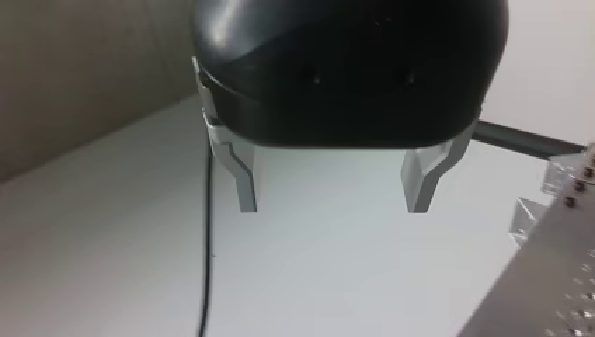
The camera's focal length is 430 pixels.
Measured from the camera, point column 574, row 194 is 424 millimetres away.
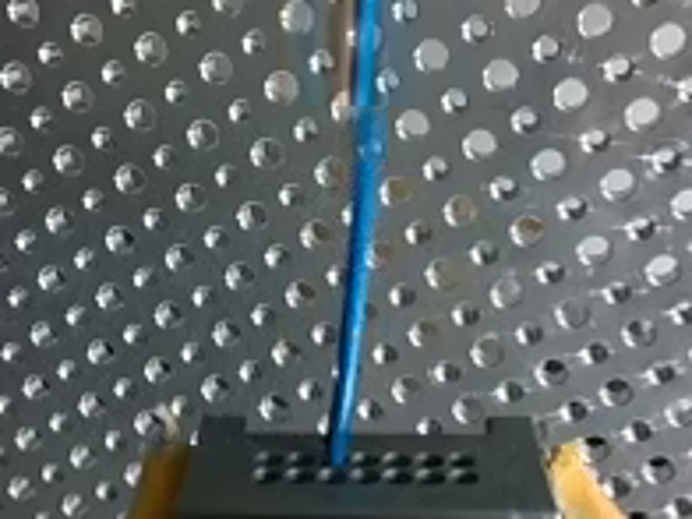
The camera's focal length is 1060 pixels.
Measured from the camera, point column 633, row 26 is 289 millimetres away.
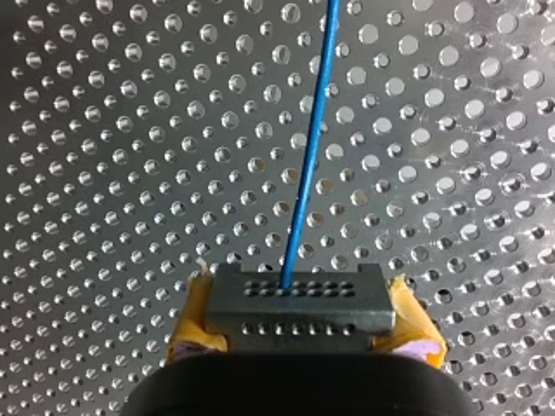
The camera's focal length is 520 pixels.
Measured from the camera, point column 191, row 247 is 317 millimetres away.
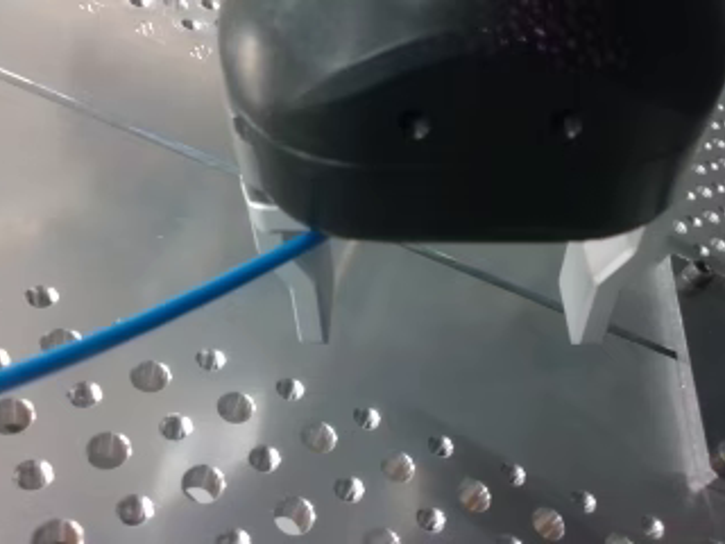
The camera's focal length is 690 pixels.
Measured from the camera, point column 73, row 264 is 172 millimetres away.
